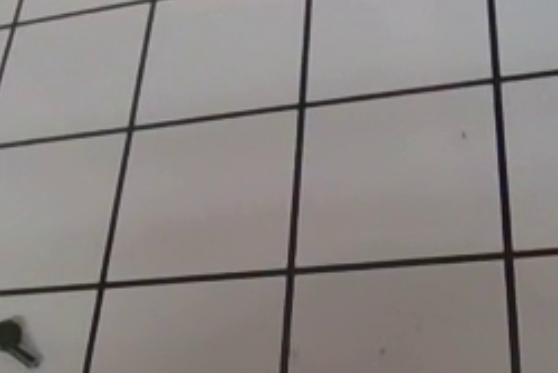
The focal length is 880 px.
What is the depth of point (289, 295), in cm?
41.4
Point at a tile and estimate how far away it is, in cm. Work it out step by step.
Location: (400, 173)
Opposite edges: (301, 182), (497, 168)
Size in the image = √((497 − 301)² + (182 − 168)²) = 196 px
Actual size ≈ 9.5 cm
Depth = focal length × actual size ÷ size in the image = 880 × 9.5 ÷ 196 = 42.7 cm
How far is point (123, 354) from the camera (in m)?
0.426
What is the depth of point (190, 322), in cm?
42.3
